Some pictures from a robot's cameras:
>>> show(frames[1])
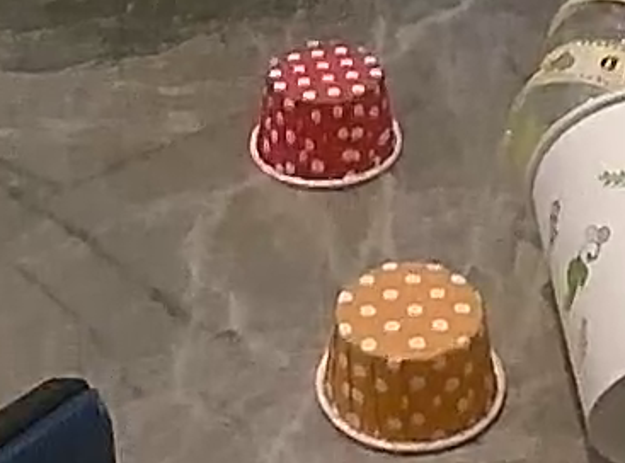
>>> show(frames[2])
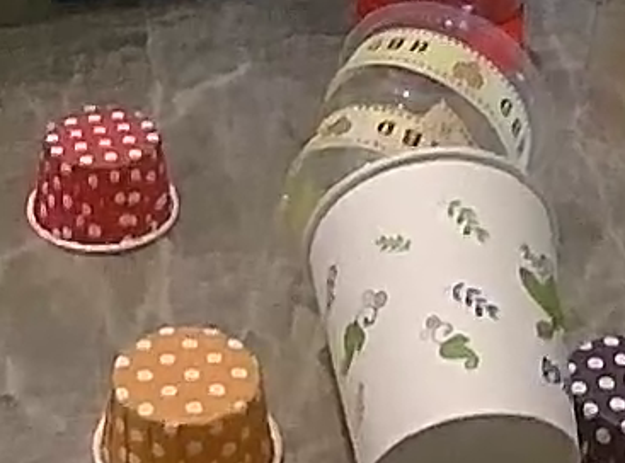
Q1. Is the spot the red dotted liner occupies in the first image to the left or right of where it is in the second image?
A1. Right

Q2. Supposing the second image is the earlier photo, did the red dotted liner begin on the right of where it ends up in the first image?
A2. No

